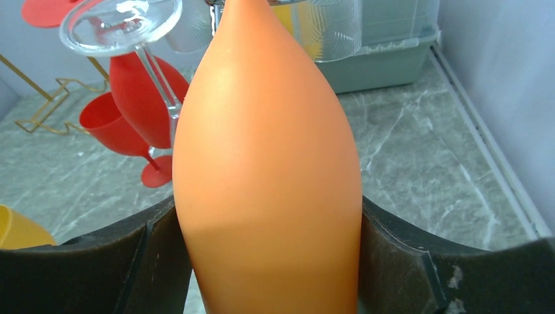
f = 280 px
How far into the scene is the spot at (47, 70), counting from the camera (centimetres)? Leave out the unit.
77.8
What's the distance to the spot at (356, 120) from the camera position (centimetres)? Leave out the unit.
54.2
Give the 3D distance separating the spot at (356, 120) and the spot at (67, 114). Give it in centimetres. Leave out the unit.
72.6
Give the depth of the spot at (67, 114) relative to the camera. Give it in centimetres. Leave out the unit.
73.1
